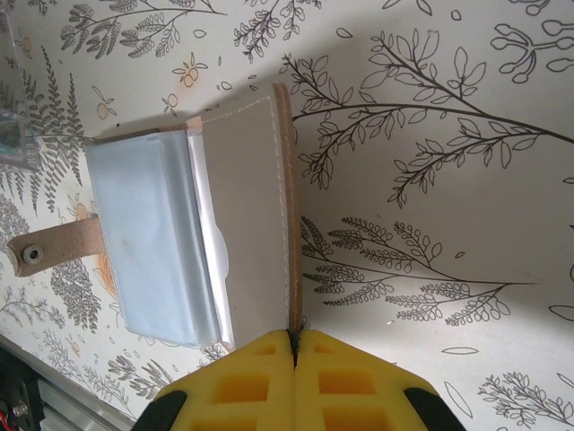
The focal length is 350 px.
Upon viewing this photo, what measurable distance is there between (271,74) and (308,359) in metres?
0.097

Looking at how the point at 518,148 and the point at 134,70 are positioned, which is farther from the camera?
the point at 134,70

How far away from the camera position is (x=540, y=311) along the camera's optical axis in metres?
0.100

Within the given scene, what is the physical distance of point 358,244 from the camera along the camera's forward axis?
0.124m

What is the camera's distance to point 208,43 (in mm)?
136

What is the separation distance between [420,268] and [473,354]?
0.106 feet

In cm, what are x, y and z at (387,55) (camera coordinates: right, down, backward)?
(2.9, -4.8, -10.5)

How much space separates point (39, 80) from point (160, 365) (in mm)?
181

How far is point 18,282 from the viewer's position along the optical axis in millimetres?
282

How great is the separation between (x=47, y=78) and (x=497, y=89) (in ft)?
0.731

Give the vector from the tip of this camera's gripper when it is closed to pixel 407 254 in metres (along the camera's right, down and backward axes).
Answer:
(0.038, -0.023, -0.022)

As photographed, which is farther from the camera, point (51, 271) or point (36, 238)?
point (51, 271)

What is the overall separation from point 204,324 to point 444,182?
0.118 meters

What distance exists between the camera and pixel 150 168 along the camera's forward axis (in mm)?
149

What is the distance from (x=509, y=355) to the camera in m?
0.106

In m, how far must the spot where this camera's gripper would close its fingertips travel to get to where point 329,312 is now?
0.045

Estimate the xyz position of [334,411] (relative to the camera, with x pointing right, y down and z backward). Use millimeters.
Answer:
(7, 33, -58)

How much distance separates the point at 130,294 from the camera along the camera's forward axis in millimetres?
182

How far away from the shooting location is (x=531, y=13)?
0.086m

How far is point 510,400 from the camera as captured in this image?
10.9 cm

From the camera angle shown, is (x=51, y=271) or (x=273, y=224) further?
(x=51, y=271)

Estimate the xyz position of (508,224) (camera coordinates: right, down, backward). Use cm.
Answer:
(6.2, 0.3, -9.9)

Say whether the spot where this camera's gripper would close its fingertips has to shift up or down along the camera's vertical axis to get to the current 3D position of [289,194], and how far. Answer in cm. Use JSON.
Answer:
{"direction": "up", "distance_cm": 4.2}

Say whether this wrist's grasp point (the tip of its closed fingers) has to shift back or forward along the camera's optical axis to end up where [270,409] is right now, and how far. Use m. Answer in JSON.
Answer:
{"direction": "back", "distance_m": 0.035}

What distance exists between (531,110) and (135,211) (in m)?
0.154

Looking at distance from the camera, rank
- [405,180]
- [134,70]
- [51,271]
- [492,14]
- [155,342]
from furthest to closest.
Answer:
[51,271]
[155,342]
[134,70]
[405,180]
[492,14]

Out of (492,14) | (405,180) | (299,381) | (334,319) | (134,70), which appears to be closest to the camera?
(299,381)
